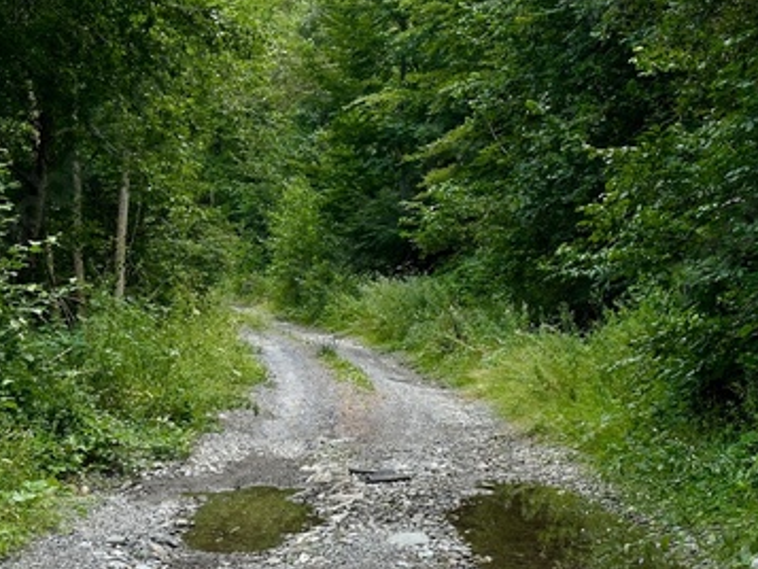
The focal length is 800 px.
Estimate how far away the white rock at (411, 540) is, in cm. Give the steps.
Edges: (387, 540), (429, 539)
True size: about 32.1 cm
Size in the image = sqrt((429 - 387)^2 + (540 - 539)^2) = 42 px
Depth = focal length * true size / size in the image = 800 * 32.1 / 42 = 611.4 cm
